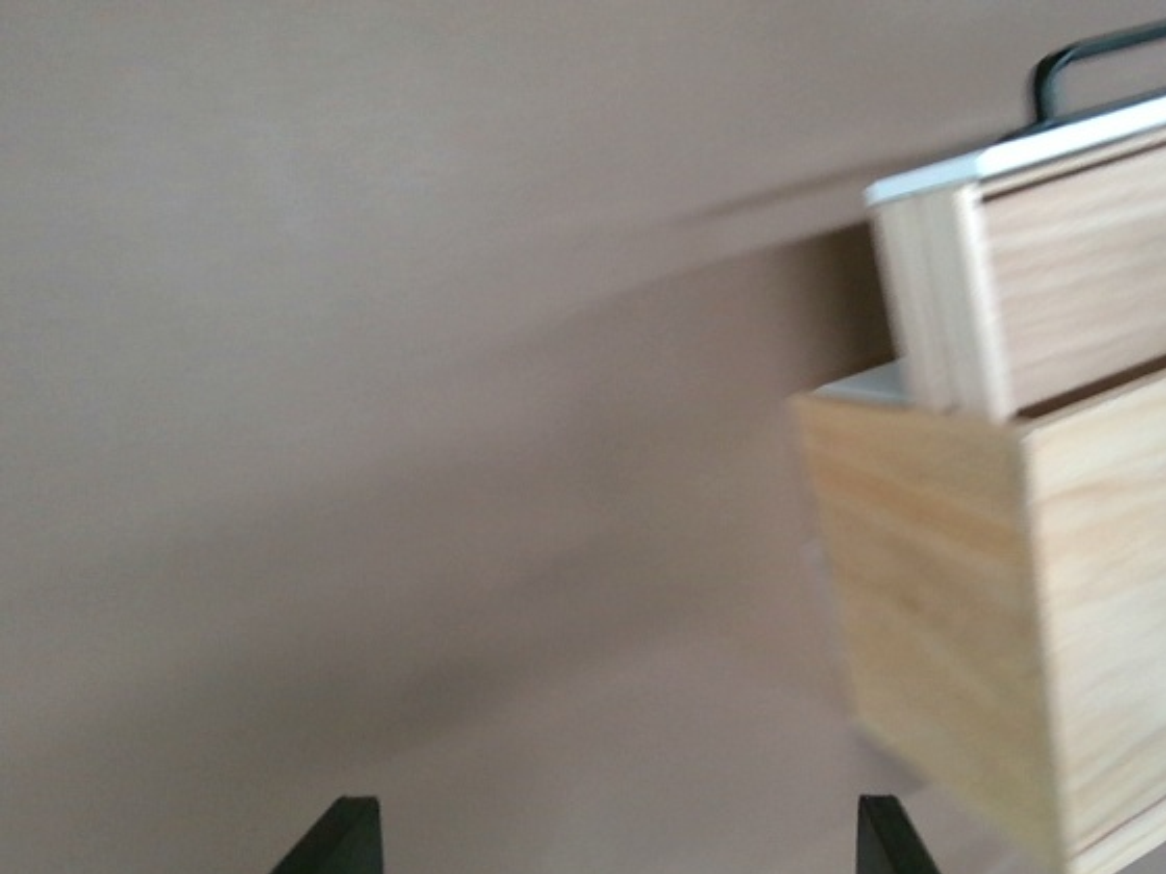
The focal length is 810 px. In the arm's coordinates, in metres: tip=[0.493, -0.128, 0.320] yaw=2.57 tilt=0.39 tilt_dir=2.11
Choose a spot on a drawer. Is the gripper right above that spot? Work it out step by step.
Drawer: at (1125, 227)
Where the gripper would land: (455, 483)
Gap right in the picture ≈ 0.332 m
Gap up in the picture ≈ 0.131 m
Picture right, in the arm's axes = (cos(yaw), sin(yaw)) = (cos(2.57), sin(2.57)) = (-0.841, 0.541)
Picture up, in the arm's axes = (-sin(yaw), cos(yaw)) = (-0.541, -0.841)
Move = gap right × picture right + gap up × picture up = 0.332 × (-0.841, 0.541) + 0.131 × (-0.541, -0.841) = (-0.350, 0.069) m
New position = tip + move = (0.493, -0.128) + (-0.350, 0.069) = (0.143, -0.059) m
Distance to move = √((-0.350)² + 0.069²) = 0.357 m
Lined up (within 0.02 m)? 0.357 ≥ 0.02, so no
